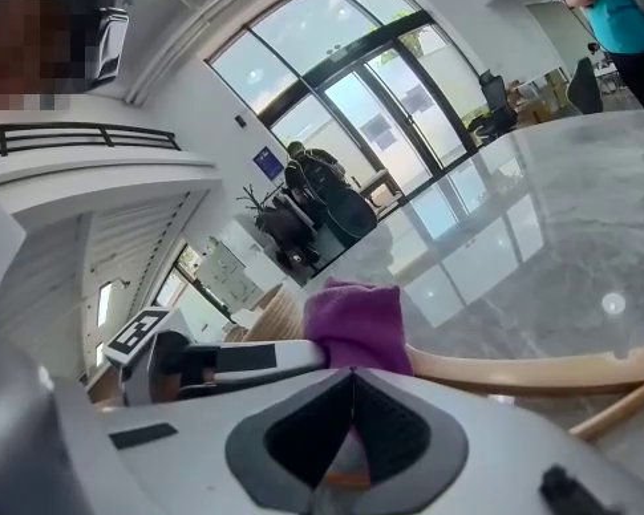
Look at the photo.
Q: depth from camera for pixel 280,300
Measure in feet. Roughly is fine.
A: About 1 ft.
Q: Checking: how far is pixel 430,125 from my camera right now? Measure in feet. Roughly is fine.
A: 9 ft or so.
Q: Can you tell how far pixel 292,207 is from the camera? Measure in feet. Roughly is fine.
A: Around 9 ft.
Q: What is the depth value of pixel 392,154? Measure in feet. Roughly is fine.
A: Its depth is about 10 ft.
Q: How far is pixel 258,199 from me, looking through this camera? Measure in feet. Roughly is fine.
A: Pixel 258,199 sits about 11 ft away.
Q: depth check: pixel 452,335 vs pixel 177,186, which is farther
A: Pixel 177,186, by depth.
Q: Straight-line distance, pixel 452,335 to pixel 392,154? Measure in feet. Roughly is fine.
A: Just about 12 ft.
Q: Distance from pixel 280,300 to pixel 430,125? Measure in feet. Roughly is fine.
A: About 13 ft.
